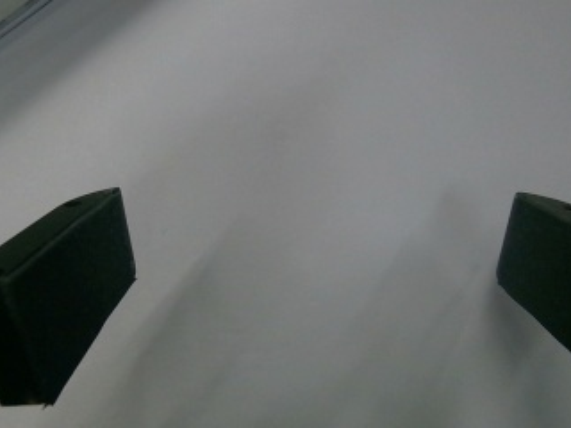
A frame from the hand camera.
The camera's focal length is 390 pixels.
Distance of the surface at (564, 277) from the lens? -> Around 73mm
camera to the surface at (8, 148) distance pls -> Around 147mm
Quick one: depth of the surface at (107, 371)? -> Around 113mm
